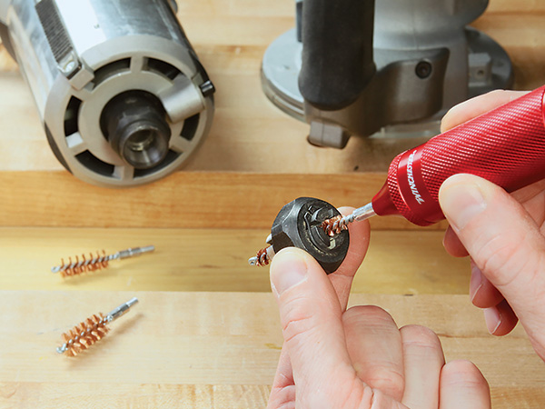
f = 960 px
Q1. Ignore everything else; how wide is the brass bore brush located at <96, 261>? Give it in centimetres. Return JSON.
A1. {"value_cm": 0.8}

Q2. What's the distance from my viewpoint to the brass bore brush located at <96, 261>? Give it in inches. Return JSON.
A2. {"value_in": 19.3}

